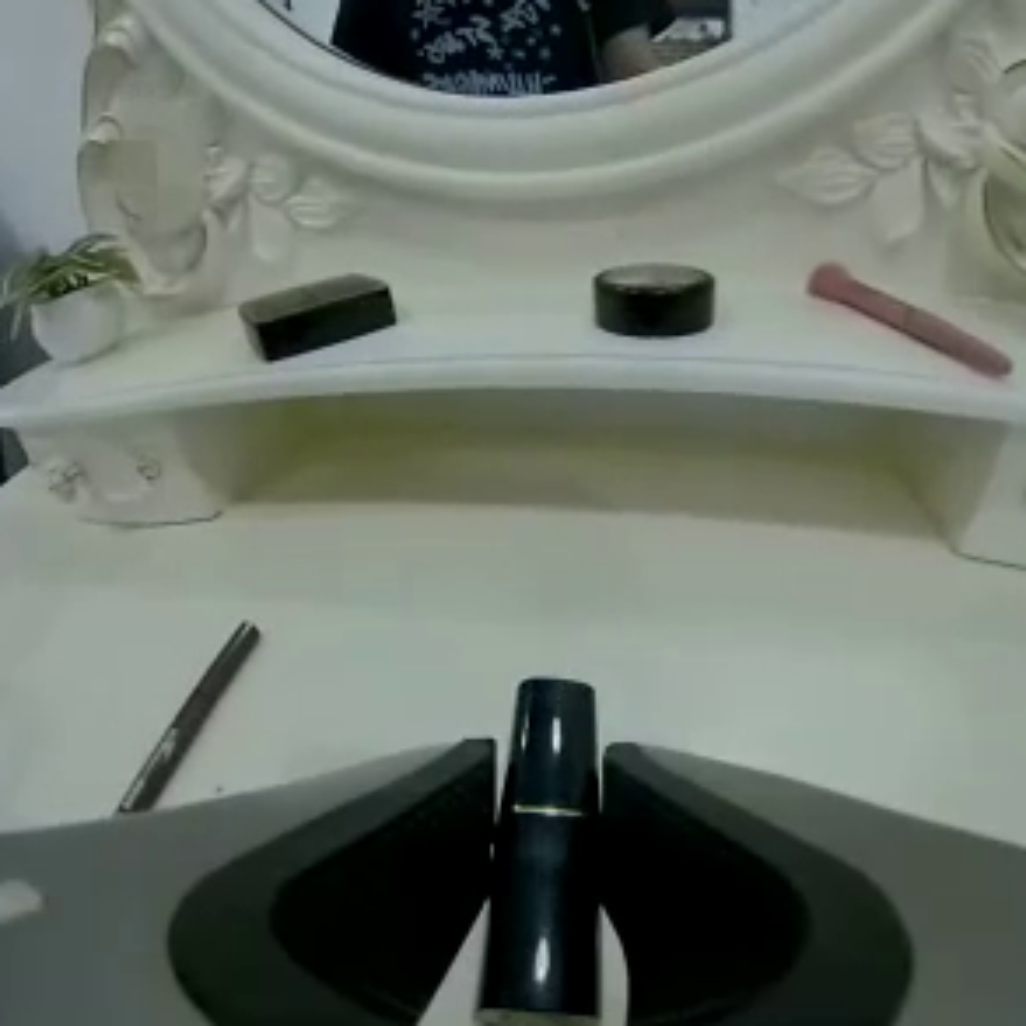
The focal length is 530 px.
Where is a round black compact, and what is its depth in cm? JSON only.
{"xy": [653, 302], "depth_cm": 19.1}
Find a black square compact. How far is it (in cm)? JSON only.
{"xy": [313, 316], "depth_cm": 21.0}
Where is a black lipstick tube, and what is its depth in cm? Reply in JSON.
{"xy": [544, 873], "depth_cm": 8.5}
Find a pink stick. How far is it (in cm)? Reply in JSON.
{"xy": [908, 327], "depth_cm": 18.5}
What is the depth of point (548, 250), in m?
0.269
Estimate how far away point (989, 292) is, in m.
0.230
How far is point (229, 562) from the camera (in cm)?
24.3
